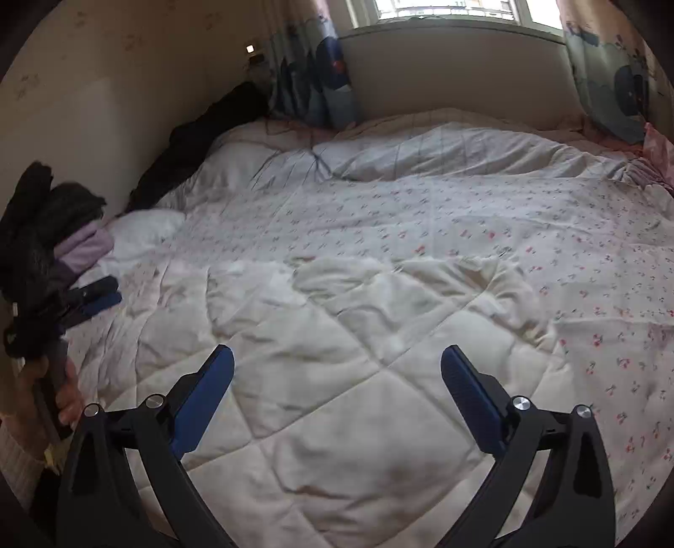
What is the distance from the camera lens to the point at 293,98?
812 mm

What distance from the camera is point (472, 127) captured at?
1.860ft

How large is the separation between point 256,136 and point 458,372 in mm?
886

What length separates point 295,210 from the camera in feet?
1.798

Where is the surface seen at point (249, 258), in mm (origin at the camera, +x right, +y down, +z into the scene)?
(-151, -30, 446)

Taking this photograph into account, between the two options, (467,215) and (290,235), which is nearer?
(467,215)

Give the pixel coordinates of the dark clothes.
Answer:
[38,236]

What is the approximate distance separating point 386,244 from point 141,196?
81.0cm

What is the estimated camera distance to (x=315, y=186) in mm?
614

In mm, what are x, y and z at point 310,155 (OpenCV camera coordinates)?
(-70, -342, 690)

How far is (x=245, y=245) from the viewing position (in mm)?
484

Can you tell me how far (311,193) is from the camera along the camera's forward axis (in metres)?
0.592

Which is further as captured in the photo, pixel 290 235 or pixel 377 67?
pixel 377 67

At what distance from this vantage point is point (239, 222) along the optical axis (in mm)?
573

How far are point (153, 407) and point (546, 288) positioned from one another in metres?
0.341

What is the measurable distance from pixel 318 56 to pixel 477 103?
0.568 meters

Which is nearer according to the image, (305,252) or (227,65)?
(305,252)

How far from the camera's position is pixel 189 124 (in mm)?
725
